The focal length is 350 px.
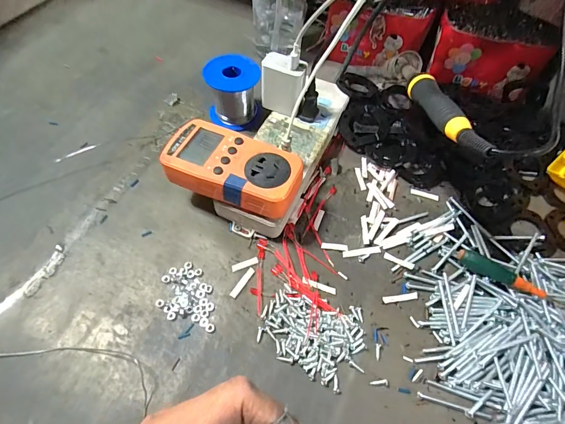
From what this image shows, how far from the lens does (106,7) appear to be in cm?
63.1

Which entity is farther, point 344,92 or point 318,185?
point 344,92

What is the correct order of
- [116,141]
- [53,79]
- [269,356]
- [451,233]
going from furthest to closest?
[53,79] → [116,141] → [451,233] → [269,356]

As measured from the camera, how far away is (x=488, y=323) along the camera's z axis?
31.0 cm

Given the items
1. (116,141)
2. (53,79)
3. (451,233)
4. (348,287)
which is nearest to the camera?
(348,287)

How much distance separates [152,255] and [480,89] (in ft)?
1.614

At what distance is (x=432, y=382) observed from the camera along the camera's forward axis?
0.942 feet

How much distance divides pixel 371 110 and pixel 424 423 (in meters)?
0.346

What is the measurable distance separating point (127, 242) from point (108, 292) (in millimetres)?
52

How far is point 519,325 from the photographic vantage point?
30.6 centimetres

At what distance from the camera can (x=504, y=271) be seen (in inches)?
12.78

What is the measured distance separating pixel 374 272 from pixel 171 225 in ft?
0.697

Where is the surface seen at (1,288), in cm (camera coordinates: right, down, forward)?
(-25.5, 6.9, 31.4)

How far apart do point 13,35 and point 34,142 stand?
11.81 inches

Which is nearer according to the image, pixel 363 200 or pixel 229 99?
pixel 363 200

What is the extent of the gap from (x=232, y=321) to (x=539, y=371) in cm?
25.5

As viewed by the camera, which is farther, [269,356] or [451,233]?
[451,233]

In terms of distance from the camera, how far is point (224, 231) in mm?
358

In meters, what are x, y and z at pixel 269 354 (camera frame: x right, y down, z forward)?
(-0.011, 0.120, 0.293)

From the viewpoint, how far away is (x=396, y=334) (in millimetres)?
308

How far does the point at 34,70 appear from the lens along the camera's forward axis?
19.83 inches

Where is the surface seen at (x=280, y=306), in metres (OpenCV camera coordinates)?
(-0.002, 0.085, 0.312)

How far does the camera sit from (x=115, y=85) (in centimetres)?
49.2
